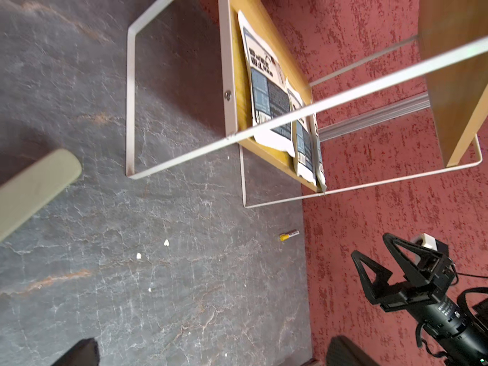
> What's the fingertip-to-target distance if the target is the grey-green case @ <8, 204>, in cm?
18.0 centimetres
